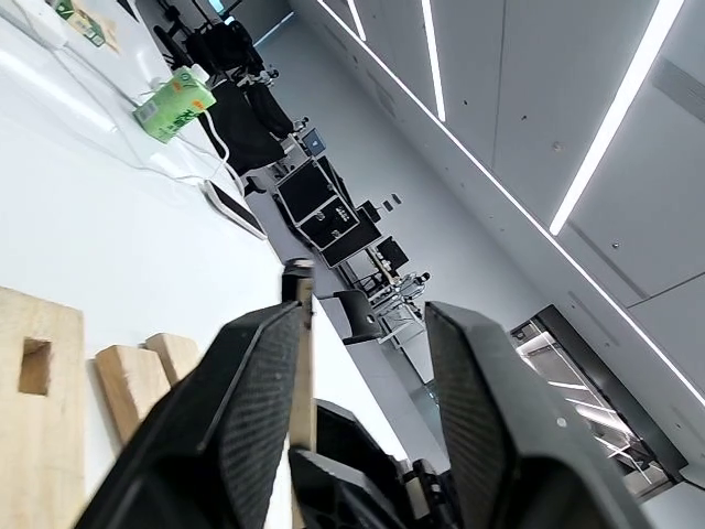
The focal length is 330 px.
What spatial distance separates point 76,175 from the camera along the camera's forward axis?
0.349 m

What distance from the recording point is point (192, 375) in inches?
2.45

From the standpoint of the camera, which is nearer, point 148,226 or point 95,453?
point 95,453

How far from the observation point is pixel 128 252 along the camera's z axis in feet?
1.126

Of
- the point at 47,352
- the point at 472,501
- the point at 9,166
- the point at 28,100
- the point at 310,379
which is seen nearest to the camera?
the point at 472,501

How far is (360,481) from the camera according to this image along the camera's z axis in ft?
0.481

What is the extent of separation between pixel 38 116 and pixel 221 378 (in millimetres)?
474

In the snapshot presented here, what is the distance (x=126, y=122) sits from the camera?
53.2cm

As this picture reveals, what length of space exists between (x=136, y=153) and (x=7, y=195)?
27.6cm

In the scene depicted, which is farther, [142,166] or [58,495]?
[142,166]

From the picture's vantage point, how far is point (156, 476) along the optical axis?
1.88 inches

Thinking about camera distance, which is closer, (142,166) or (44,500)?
(44,500)

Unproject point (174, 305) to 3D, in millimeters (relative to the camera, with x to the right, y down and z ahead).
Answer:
(-195, 19, 352)

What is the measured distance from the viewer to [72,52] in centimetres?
51.9

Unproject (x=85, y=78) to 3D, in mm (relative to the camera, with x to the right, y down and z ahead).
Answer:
(-420, -321, 506)

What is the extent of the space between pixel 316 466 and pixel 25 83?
526mm

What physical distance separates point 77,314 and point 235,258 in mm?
350

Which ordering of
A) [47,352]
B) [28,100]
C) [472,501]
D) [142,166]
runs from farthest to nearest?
[142,166] → [28,100] → [47,352] → [472,501]

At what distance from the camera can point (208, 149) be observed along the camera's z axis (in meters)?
0.845

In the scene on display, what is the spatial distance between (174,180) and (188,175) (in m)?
0.072

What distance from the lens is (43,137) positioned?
339 mm

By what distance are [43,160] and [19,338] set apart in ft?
0.777

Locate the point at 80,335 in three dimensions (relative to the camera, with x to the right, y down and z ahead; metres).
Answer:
(-0.177, 0.030, 0.212)
